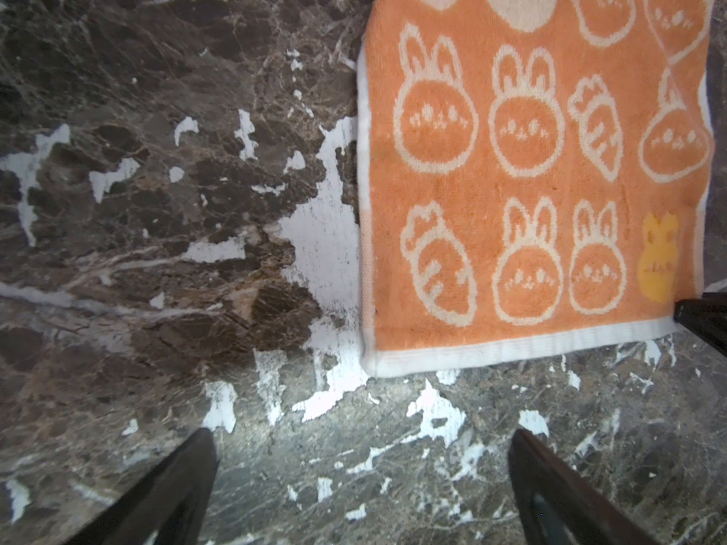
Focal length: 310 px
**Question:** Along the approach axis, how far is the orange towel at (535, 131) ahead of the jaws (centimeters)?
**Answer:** 13.0 cm

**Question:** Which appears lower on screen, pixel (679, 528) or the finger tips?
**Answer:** Pixel (679, 528)

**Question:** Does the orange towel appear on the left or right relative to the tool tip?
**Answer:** Right

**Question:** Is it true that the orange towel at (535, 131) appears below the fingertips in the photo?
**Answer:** No

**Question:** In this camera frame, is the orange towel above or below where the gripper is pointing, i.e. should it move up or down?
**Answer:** Up

